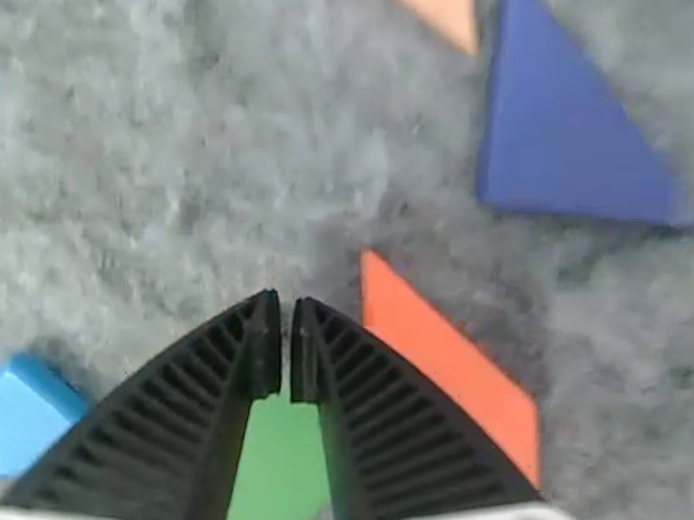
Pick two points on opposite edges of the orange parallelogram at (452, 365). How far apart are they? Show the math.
Physical size ≈ 5.1 cm
Edge pixels: (362, 281), (539, 446)
Size in the image = √((539 - 362)² + (446 - 281)²) = 242 px
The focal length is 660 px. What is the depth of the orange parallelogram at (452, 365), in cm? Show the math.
Distance from the camera = focal length · physical size / size in the image = 660 · 5.1 / 242 = 13.9 cm
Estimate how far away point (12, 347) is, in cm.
14.4
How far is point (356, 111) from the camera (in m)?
0.142
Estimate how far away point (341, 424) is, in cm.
9.5
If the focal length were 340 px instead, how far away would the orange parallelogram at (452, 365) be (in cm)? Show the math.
Distance from the camera = focal length · physical size / size in the image = 340 · 5.1 / 242 = 7.2 cm
